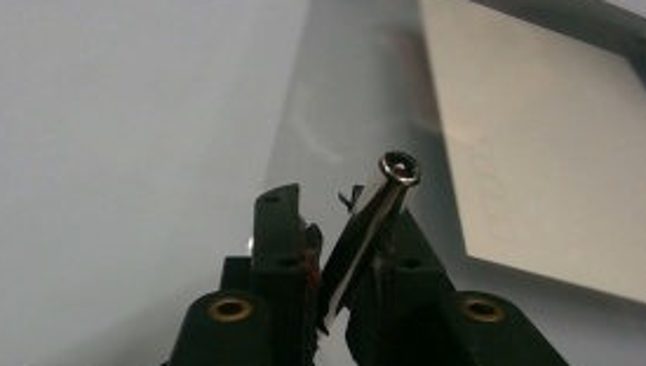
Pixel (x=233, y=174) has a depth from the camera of 7.8 in.
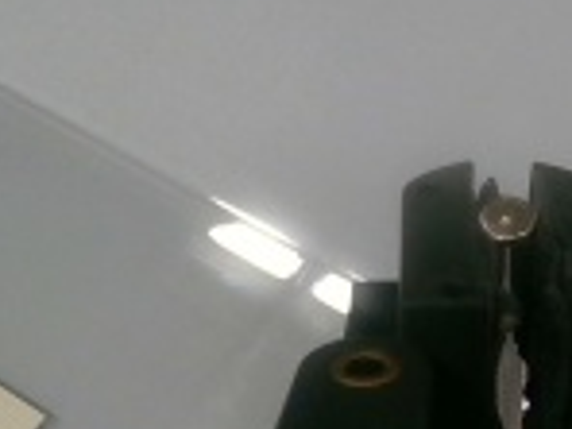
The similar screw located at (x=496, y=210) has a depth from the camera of 3.7 in.
